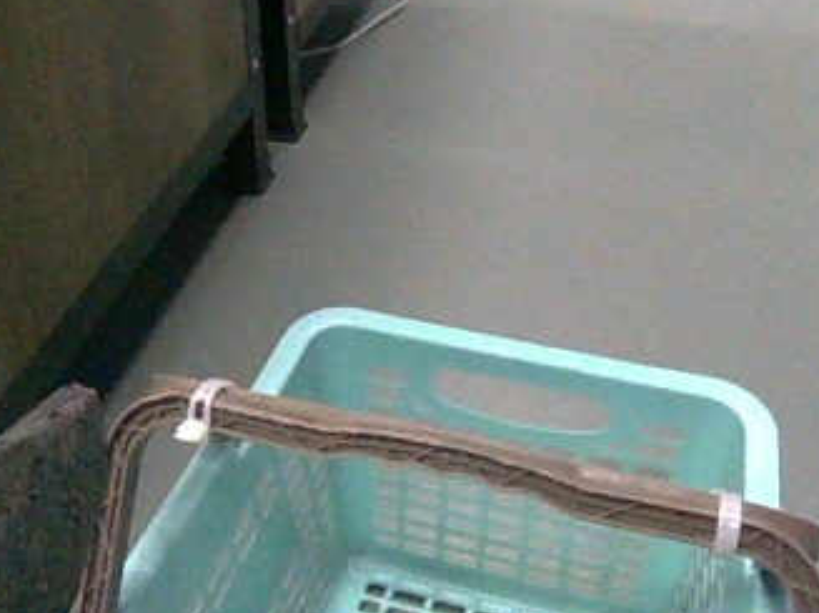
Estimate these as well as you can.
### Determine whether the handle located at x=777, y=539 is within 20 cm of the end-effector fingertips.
No

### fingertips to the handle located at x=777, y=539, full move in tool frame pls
12.1 cm right, then 20.6 cm down, then 16.3 cm forward

